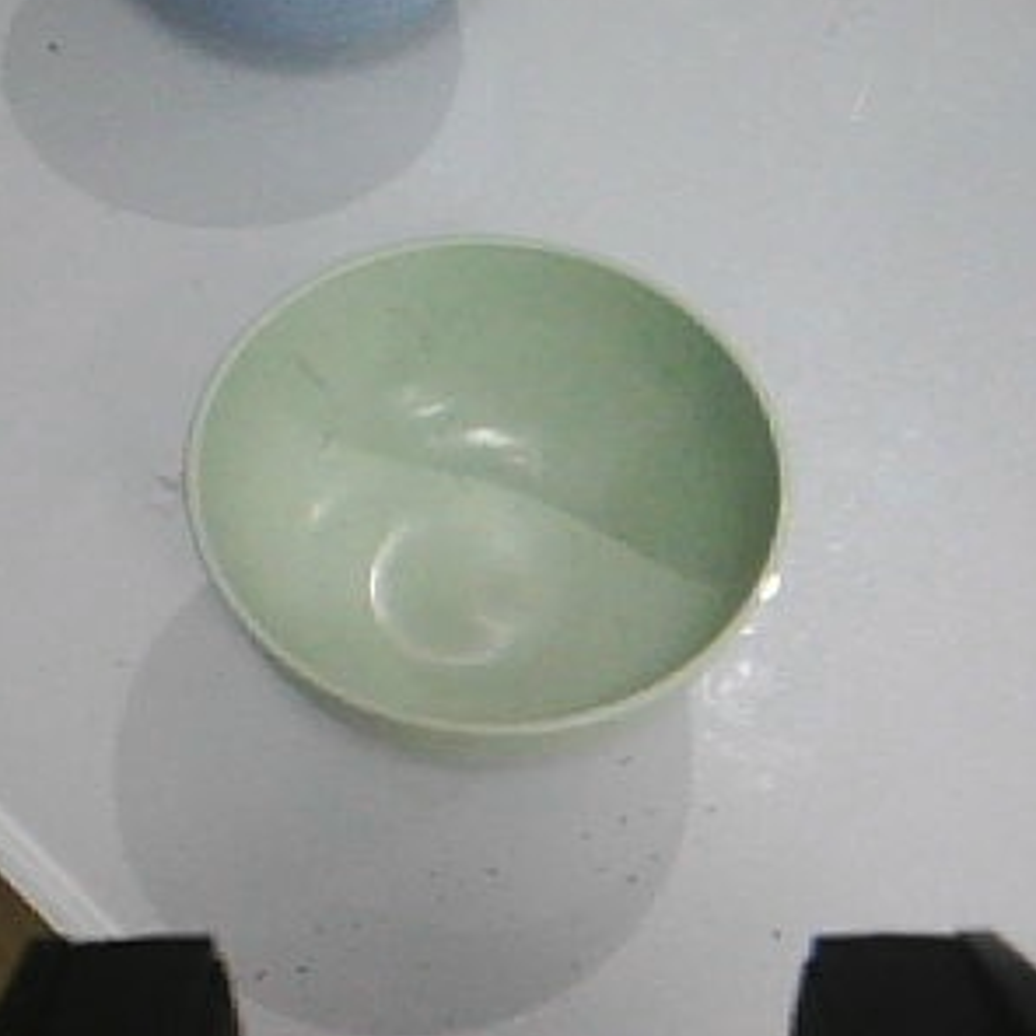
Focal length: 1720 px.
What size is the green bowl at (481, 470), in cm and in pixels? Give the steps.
Actual size ≈ 12.7 cm
Opposite edges: (190, 488), (778, 488)
Size in pixels = 778 - 190 = 588 px
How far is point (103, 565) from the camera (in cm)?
43.0
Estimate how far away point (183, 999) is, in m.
0.104
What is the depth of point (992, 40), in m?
0.542
